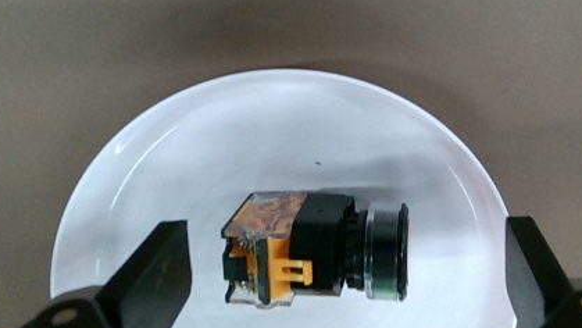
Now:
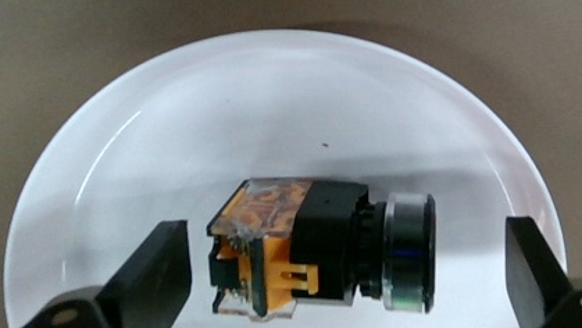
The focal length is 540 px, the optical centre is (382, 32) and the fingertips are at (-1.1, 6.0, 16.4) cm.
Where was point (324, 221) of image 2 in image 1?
[317, 225]
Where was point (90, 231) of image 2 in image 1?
[121, 236]
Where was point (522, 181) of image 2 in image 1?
[482, 192]
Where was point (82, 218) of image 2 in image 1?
[115, 224]
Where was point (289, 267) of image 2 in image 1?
[288, 263]
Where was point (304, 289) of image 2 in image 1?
[301, 281]
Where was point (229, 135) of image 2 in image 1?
[238, 156]
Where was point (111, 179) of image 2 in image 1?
[139, 193]
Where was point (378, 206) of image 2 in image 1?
[361, 213]
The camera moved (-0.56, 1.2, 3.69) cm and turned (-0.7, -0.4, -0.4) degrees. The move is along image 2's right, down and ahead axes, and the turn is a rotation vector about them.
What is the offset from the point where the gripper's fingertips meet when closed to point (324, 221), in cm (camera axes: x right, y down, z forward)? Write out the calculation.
Same point in image 1: (317, 225)
Lens distortion: small
Without the rotation = (317, 225) rotated by (0.7, 0.4, 0.4) degrees = (320, 217)
Shift in x = 320 - 324 = -4 px, too small to triangulate
Estimated depth ≈ 16.0 cm
Right of the camera = (x - centre x) · depth / focal length = (324 - 382) · 16.0 / 540 = -1.7 cm
Down from the camera = (y - centre y) · depth / focal length = (221 - 32) · 16.0 / 540 = 5.6 cm
From the fingertips = (right, down, depth) - fingertips = (-1.7, 5.6, 16.0) - (-1.1, 6.0, 16.4) = (-0.6, -0.4, -0.4) cm
Between the fingers? yes
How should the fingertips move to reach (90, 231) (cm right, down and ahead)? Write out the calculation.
Same point in image 1: (121, 236)
Lens distortion: small
Without the rotation = (121, 236) rotated by (0.7, 0.4, 0.4) degrees = (125, 226)
Shift in x = 125 - 90 = 35 px
Pixels from centre = 125 - 382 = -257 px
Depth = (focal length · move right - pixels from centre · move ahead) / shift = (540 · (-0.56) - (-257) · 3.69) / 35 = (-302.4 - (-948.33)) / 35 = 645.93 / 35 = 18.5 cm
Right of the camera = (x - centre x) · depth / focal length = (90 - 382) · 18.5 / 540 = -10.0 cm
Down from the camera = (y - centre y) · depth / focal length = (231 - 32) · 18.5 / 540 = 6.8 cm
From the fingertips = (right, down, depth) - fingertips = (-10.0, 6.8, 18.5) - (-1.1, 6.0, 16.4) = (-8.9, 0.8, 2.1) cm
Between the fingers? no
